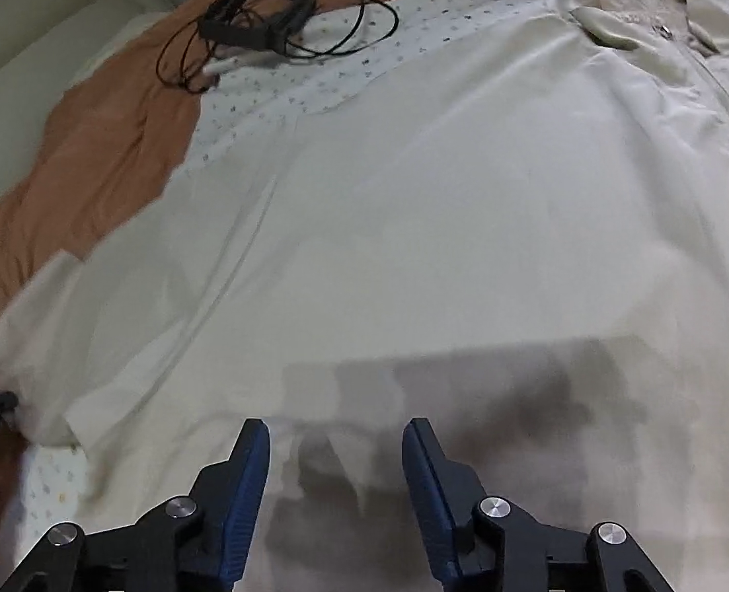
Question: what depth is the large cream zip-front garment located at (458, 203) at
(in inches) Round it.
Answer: 7

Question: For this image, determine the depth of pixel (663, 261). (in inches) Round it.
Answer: 5

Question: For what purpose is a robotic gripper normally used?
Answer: Grasping and holding objects.

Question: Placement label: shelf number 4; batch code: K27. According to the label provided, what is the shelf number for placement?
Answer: Shelf number 4.

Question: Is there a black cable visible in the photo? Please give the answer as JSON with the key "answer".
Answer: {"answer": "yes"}

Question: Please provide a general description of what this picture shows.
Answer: The picture shows a large cream garment spread out over patterned white and orange-brown fabric, with a dark object and black cables at the top and two dark gripper fingers in the foreground.

